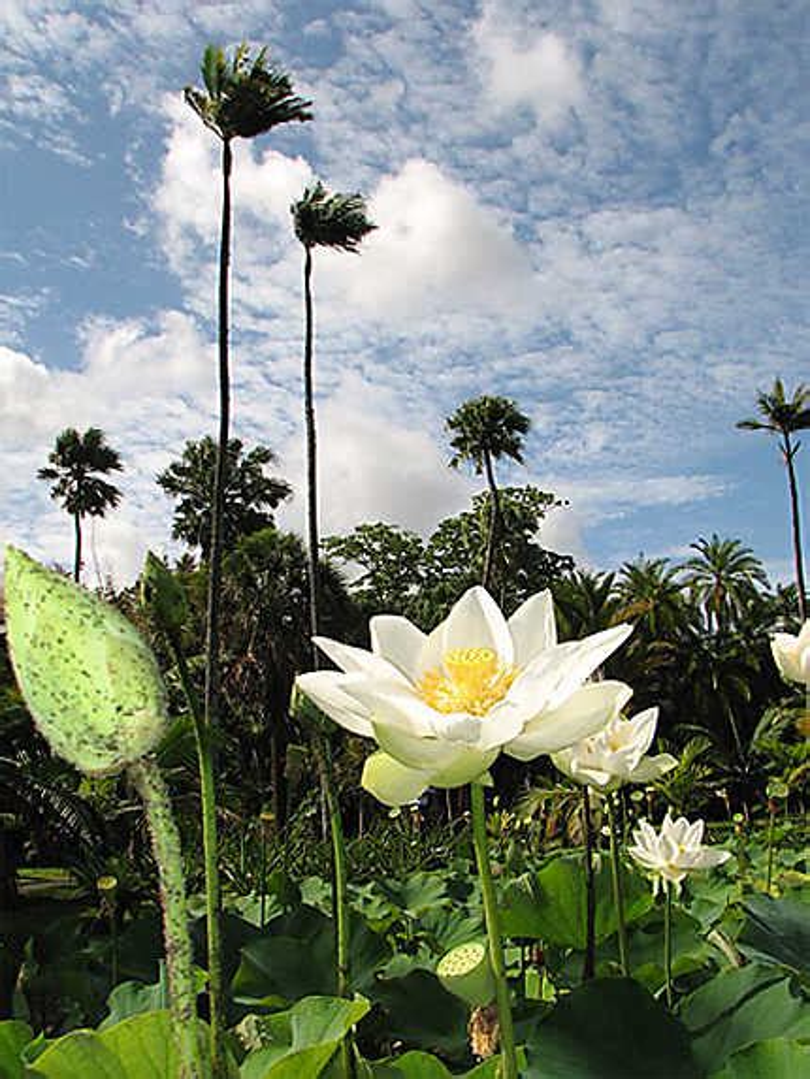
Which has the larger distance to the camera, pixel (49,626) or the green stem at pixel (210,859)?
=> The green stem at pixel (210,859).
Which is the more faraway one, the speckled seed pod at pixel (468,972) or pixel (19,635)?
=> The speckled seed pod at pixel (468,972).
Please tell me the depth of pixel (57,599) as seen from the camera.
=> Roughly 152 centimeters.
how far away is the green stem at pixel (210,859) from the speckled seed pod at pixel (468,972)
=> Roughly 48 centimeters.
Along the viewing direction, how far away is pixel (140,731)?
=> Roughly 148 centimeters.
need distance pixel (49,626) to pixel (19,635)
=> Roughly 4 centimeters.
I'm wondering how far pixel (140,731) is from pixel (57,599).
=> Roughly 15 centimeters.
